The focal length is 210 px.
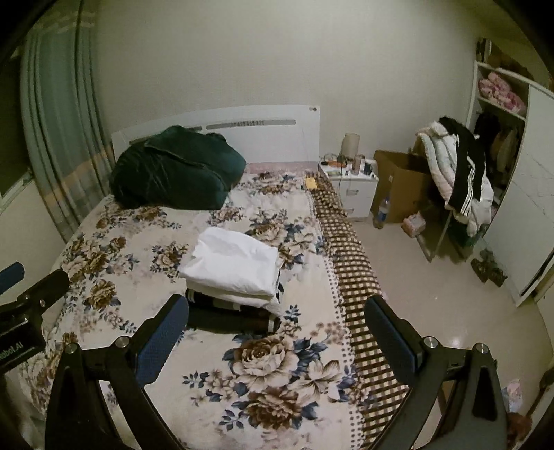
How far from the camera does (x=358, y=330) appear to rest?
0.654 m

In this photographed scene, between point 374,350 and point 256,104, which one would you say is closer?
point 374,350

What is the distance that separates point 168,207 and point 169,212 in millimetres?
61

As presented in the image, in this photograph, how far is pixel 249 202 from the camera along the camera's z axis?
1259 millimetres

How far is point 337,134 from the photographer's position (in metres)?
1.692

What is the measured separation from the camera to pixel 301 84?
1365 millimetres

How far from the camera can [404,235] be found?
1.920m

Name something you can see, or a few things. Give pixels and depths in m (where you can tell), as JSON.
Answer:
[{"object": "white shirt", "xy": [235, 264], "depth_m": 0.635}, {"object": "wardrobe", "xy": [519, 194]}]

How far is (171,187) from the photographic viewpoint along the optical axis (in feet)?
3.700

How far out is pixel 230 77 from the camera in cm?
125.9

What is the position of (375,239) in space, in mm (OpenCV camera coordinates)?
(904, 13, 1872)

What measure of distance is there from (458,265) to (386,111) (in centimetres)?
167.9

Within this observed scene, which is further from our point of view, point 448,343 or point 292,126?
point 292,126

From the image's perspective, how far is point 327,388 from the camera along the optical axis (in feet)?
1.705

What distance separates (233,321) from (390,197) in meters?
1.746

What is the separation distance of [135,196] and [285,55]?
4.895 feet

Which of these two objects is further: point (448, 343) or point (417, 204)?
point (417, 204)

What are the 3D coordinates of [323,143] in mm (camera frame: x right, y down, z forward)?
(392, -846, 1740)
